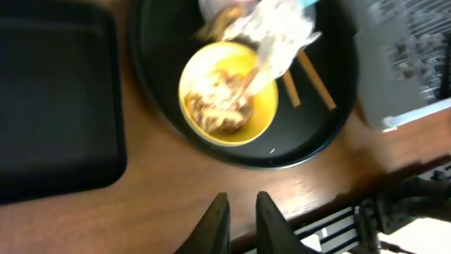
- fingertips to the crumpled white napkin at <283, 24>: 264 mm
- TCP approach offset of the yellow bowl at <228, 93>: 233 mm
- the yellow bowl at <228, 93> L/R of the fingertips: Left
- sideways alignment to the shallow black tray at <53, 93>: Left 195 mm
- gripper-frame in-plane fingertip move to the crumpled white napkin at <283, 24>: Right 49 mm and up 39 mm
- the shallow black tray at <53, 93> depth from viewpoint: 251 mm
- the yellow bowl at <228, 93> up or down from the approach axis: Down
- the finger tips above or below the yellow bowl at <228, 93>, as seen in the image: Below
